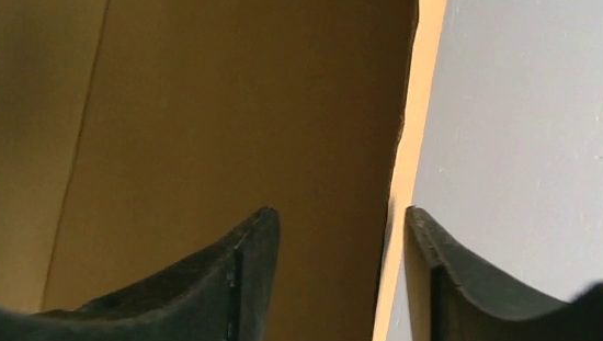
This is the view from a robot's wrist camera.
[INFO] point (x=568, y=294) distance from viewpoint: 49.0 cm
[INFO] camera-nearest of point (x=470, y=38) and point (x=6, y=21): point (x=6, y=21)
[INFO] farther from viewpoint point (x=138, y=265) vs point (x=270, y=84): point (x=138, y=265)
[INFO] distance from point (x=6, y=21) to point (x=568, y=294): 53.8 cm
[INFO] camera range to point (x=300, y=313): 18.0 cm
[INFO] point (x=276, y=197) depth estimate: 19.2 cm
[INFO] est. distance point (x=470, y=38) to point (x=276, y=197): 39.9 cm
